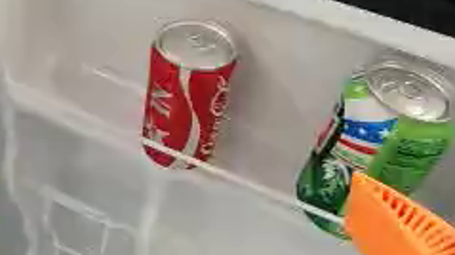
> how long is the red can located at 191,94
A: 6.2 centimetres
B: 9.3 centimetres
B
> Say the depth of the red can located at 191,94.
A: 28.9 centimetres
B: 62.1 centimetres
A
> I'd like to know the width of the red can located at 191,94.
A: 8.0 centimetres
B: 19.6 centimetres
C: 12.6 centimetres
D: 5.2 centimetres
D
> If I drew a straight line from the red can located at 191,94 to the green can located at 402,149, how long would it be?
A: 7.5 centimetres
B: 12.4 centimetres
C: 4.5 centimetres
B
